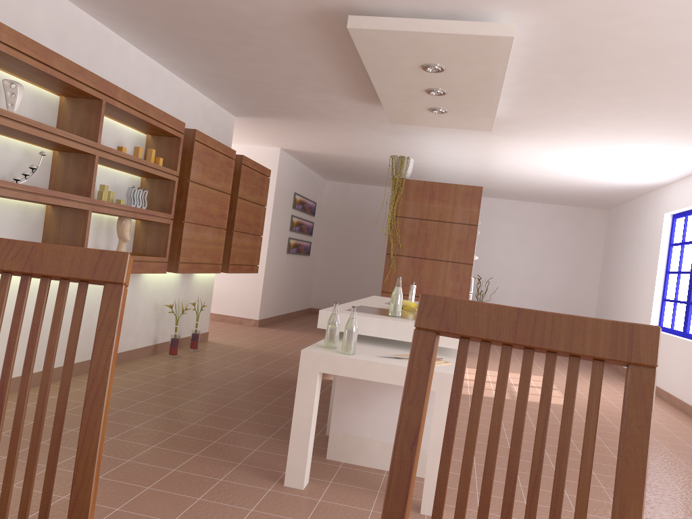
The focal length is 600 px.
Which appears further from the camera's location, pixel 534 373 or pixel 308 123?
pixel 534 373

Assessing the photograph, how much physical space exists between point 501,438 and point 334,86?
9.91ft

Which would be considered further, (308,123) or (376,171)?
(376,171)

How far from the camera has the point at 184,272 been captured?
5045 mm

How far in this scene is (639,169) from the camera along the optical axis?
6706 mm

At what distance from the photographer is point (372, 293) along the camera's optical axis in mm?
11041

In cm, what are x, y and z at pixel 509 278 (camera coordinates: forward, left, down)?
(1059, -290, 33)

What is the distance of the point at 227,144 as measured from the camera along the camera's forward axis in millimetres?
6511

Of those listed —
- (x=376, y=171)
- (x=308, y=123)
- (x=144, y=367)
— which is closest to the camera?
(x=144, y=367)

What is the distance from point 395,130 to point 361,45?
276 cm

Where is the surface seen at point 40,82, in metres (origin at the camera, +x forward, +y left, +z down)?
(3.40, 1.73, -1.01)

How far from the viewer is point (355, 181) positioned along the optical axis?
35.4 ft

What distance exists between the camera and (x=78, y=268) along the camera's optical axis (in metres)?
1.01

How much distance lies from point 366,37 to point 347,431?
220 cm

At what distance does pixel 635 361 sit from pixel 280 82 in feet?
15.3

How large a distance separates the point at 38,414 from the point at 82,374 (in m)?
3.79

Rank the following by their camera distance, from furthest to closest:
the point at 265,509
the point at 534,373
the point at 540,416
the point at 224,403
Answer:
the point at 534,373 → the point at 224,403 → the point at 265,509 → the point at 540,416

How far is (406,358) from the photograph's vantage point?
2.93 meters

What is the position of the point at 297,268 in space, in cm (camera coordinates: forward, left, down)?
(993, 81, 15)

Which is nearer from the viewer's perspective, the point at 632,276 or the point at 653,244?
the point at 653,244

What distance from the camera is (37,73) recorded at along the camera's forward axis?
321 cm

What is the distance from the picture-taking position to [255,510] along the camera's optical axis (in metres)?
2.52

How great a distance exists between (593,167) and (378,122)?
2697mm
